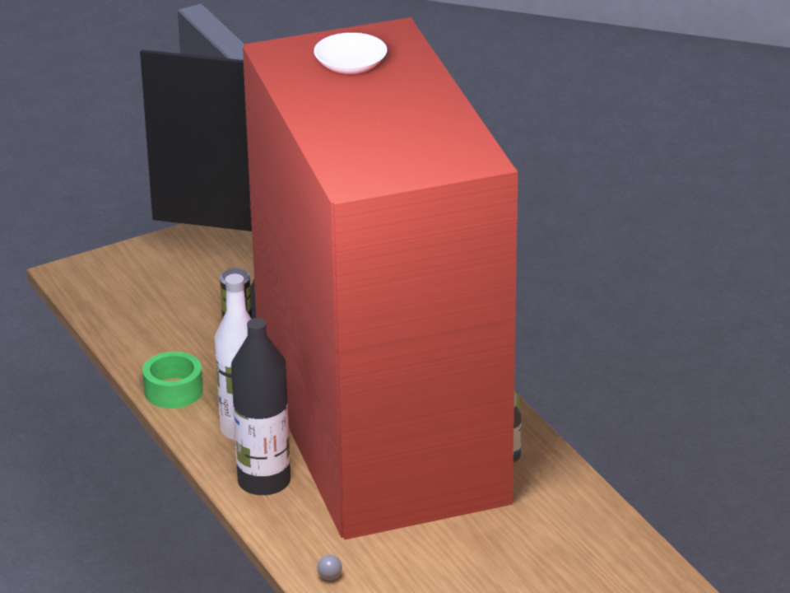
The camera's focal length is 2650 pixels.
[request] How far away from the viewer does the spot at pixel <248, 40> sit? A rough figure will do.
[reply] 7.4 meters
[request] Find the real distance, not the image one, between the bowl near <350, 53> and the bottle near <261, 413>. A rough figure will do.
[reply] 0.6 meters
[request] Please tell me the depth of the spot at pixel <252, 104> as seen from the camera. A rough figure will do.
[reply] 4.3 meters
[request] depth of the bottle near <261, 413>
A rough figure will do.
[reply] 4.2 meters
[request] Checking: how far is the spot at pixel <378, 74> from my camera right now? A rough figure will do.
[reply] 4.2 meters
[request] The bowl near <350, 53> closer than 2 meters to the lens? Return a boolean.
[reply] false
